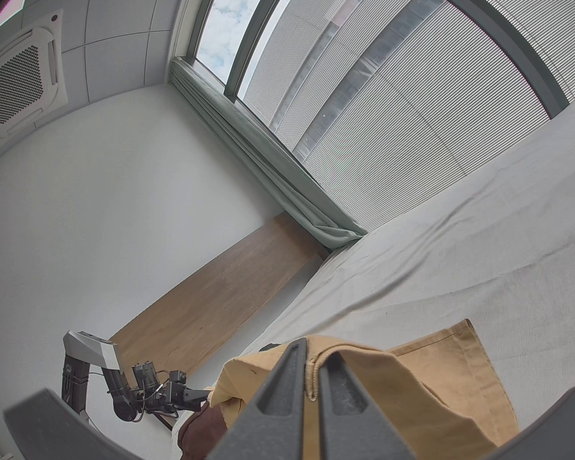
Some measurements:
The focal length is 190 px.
How far is point (461,213) away from point (384,89)? Give it in inches. No need to be exact.
Answer: 28
Give me the depth of point (384,89). Give it in inches. No need to be exact.
Answer: 29
Point (446,378) — depth? Give it in inches. No need to be exact.
Answer: 6
Point (427,339) from point (285,160), distance? Give it in inches. No need to be exact.
Answer: 47
Quick one: depth of point (343,223)? Give it in inches. No need to be exact.
Answer: 48
